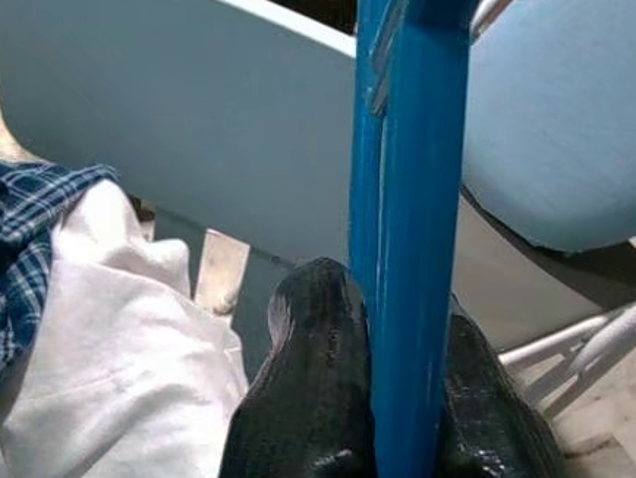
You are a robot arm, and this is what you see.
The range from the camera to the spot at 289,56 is 15.6 inches.
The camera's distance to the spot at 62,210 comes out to 11.4 inches.
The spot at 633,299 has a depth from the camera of 25.8 inches.
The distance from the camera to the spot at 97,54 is 17.1 inches.
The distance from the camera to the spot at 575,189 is 24.2 inches.
